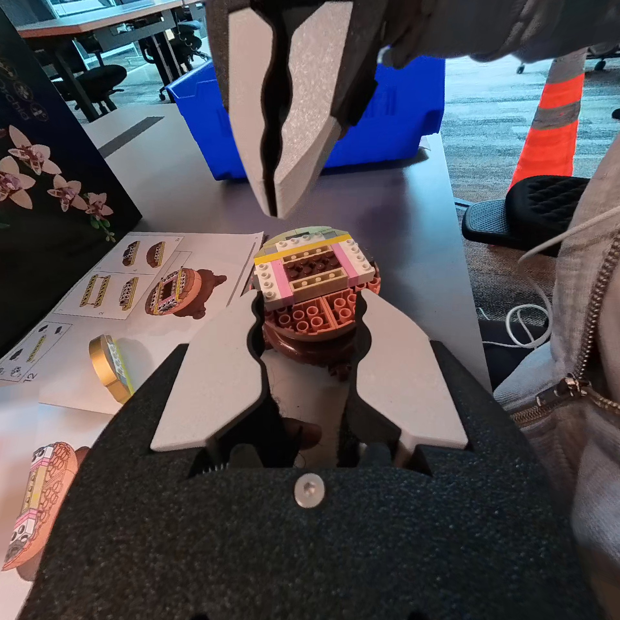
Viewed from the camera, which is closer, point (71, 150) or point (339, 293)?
point (339, 293)

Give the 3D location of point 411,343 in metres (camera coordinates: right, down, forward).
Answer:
(0.035, 0.012, 0.090)

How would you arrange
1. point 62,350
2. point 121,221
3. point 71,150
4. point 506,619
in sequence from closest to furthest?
1. point 506,619
2. point 62,350
3. point 71,150
4. point 121,221

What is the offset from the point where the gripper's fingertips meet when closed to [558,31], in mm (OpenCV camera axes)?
(172, -184, 36)

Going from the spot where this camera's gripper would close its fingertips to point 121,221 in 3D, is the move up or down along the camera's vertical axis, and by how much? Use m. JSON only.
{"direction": "up", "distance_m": 0.093}

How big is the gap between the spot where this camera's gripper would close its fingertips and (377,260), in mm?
123

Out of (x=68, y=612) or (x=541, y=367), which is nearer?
(x=68, y=612)

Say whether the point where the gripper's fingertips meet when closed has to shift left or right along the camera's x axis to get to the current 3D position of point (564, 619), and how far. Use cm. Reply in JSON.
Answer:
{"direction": "right", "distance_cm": 3.6}

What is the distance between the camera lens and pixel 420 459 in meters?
0.060

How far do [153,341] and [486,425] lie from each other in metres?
0.224

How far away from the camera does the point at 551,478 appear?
13.6 cm

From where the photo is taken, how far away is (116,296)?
9.66 inches

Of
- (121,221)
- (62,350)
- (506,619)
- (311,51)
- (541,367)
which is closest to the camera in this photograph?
(506,619)

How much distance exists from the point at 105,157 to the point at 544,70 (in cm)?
391.5

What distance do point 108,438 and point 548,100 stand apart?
1.322m

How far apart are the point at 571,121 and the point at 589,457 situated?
1221 millimetres

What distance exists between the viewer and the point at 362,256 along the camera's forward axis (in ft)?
0.504

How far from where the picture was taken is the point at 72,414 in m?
0.177

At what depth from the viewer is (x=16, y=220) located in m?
0.211

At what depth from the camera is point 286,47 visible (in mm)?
132

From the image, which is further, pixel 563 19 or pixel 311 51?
pixel 563 19

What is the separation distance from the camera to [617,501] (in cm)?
10.9

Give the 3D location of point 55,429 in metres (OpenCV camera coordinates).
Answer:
(-0.164, 0.077, 0.168)

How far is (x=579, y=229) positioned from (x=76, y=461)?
0.306 meters

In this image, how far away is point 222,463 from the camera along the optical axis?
67 millimetres

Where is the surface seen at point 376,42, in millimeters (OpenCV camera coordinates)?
(29, -116, 113)

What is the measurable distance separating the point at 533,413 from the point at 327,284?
0.140 metres
